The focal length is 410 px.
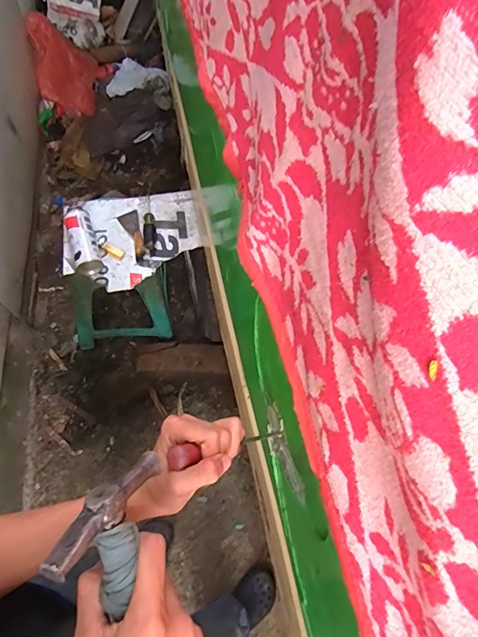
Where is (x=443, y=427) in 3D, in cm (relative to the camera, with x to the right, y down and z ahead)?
(11.1, 5.9, 24.0)

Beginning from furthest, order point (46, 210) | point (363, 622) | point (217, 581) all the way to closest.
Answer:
1. point (46, 210)
2. point (217, 581)
3. point (363, 622)

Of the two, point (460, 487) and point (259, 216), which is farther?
point (259, 216)

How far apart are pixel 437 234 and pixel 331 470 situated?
0.250 metres

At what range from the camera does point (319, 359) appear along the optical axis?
376 millimetres

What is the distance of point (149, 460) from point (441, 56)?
0.980ft

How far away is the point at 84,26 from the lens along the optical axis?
1.644m

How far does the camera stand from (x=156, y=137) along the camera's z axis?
1.639 m

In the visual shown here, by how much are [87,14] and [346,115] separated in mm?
1890

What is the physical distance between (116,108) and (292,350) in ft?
5.119

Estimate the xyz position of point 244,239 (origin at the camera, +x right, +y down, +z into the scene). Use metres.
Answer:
(0.005, -0.090, 0.468)

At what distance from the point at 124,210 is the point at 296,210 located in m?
0.807

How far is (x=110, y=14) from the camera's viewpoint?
1.744 m

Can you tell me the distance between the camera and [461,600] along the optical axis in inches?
10.29

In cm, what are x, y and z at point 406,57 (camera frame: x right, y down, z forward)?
(7.7, -12.3, 19.8)

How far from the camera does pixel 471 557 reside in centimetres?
24.8

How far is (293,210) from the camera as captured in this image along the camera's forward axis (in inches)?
15.38

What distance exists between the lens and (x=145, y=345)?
1.390 m

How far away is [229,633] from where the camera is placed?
0.760m

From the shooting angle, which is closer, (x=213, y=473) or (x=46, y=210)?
(x=213, y=473)

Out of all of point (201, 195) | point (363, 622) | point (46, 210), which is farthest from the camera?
point (46, 210)

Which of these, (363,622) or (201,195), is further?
(201,195)

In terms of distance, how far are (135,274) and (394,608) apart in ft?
2.773
